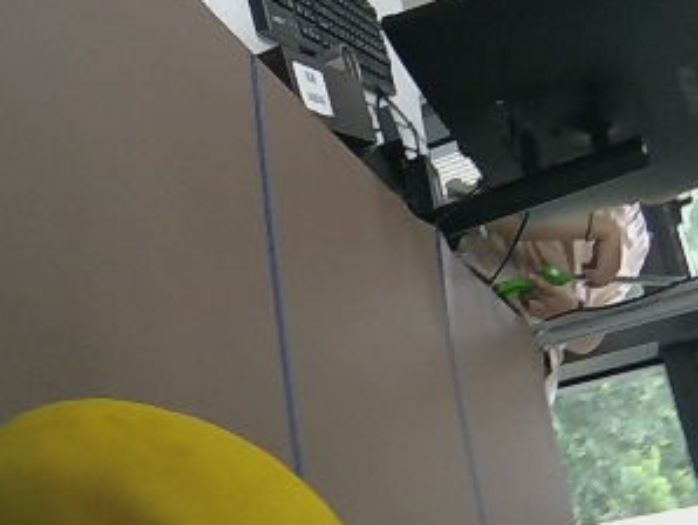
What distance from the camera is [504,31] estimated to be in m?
1.187

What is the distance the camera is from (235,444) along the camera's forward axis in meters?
0.181

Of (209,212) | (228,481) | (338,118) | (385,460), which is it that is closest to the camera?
(228,481)

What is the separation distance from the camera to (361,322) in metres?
0.947

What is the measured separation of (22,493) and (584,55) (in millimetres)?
1126

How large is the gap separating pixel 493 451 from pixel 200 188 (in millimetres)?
589

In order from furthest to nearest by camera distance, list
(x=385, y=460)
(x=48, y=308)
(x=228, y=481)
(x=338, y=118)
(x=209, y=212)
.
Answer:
(x=338, y=118), (x=385, y=460), (x=209, y=212), (x=48, y=308), (x=228, y=481)

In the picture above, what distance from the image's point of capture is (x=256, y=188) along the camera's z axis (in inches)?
32.44

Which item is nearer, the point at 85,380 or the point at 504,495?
the point at 85,380

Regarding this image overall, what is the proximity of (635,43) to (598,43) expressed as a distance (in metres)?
0.041

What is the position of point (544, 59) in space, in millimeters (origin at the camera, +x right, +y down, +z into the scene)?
(212, -221, 1235)

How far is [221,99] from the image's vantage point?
812 mm

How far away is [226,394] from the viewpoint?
0.681 metres

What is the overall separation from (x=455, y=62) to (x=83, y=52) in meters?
0.652

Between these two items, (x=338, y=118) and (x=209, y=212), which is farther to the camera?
(x=338, y=118)

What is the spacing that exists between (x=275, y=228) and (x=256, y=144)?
0.069 m

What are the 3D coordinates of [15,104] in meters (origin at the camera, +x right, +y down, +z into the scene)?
(-0.175, -0.083, 0.564)

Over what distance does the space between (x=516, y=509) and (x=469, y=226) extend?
35.0 cm

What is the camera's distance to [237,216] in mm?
779

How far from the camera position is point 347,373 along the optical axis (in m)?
0.884

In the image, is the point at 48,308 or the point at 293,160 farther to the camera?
the point at 293,160

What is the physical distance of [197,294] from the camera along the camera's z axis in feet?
2.258

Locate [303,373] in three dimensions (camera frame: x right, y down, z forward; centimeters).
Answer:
(-3.4, 8.2, 80.1)
